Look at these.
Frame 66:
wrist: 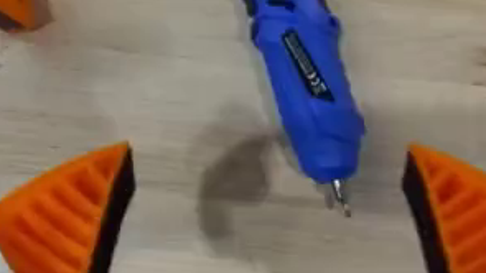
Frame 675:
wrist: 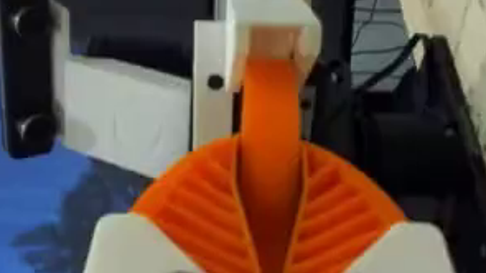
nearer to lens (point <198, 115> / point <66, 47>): point <198, 115>
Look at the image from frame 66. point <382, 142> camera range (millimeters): 401
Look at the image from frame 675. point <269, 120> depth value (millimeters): 190
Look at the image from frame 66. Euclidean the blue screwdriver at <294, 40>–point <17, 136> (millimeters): 199
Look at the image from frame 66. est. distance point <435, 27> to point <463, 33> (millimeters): 19
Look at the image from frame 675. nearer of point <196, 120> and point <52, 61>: point <196, 120>
